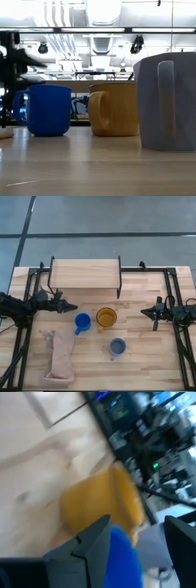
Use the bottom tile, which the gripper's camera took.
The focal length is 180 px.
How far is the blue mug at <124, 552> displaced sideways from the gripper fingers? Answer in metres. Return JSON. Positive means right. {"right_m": -0.008}
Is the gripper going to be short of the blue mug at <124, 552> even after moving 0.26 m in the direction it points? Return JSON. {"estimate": false}
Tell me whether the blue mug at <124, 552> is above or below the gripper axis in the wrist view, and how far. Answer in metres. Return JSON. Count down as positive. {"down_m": 0.140}
